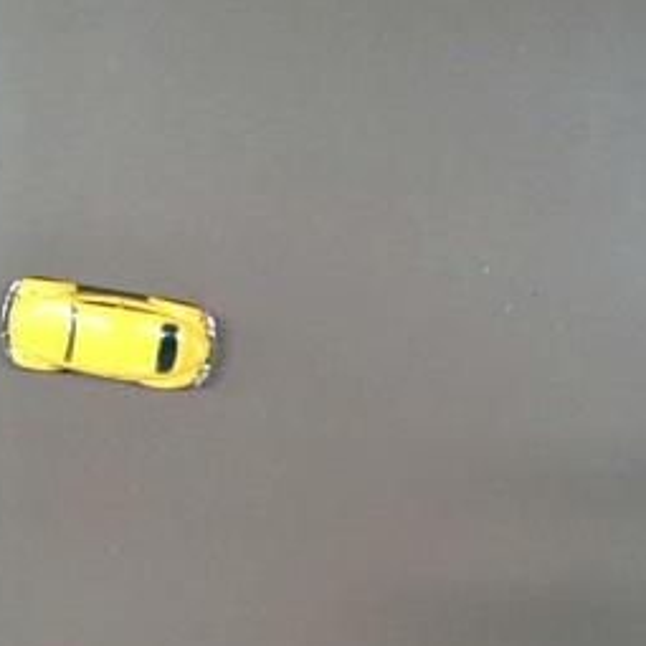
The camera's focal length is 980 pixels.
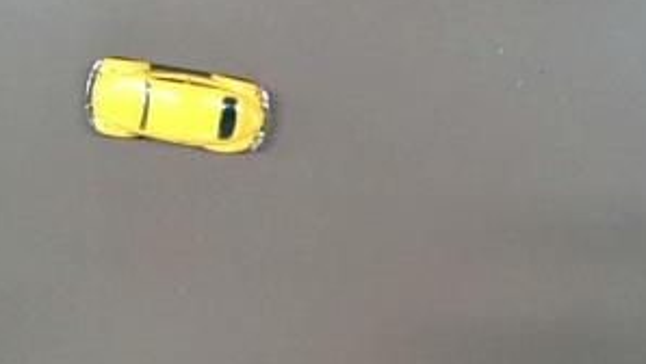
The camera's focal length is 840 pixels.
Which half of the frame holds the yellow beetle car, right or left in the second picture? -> left
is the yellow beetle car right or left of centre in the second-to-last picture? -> left
